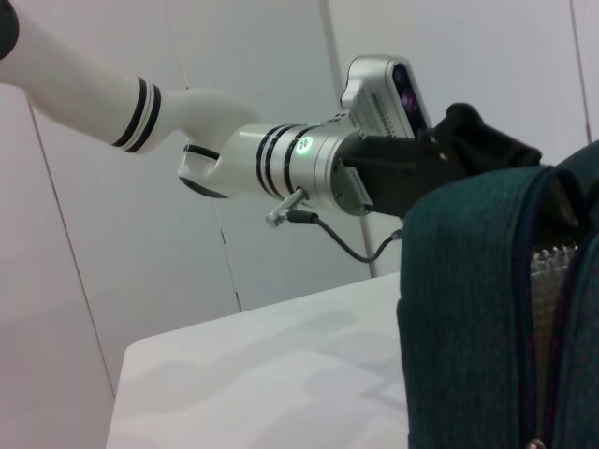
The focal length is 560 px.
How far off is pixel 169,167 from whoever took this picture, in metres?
Maybe 1.38 meters.
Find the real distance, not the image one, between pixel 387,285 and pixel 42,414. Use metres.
Looks like 1.12 meters.
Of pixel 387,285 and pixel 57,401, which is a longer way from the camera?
Pixel 57,401 is more distant.
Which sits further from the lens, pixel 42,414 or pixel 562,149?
Pixel 42,414 is further.
